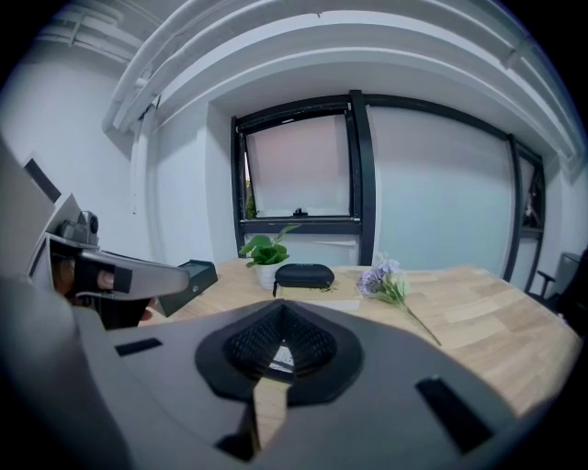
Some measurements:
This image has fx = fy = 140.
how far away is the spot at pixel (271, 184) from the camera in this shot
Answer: 1.073 meters
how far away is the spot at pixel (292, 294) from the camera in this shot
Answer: 0.344 meters
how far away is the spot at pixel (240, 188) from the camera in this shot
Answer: 0.991 meters
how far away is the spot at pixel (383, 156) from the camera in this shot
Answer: 0.731 meters
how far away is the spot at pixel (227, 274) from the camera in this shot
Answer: 0.565 meters
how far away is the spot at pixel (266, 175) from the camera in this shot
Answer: 1.059 meters
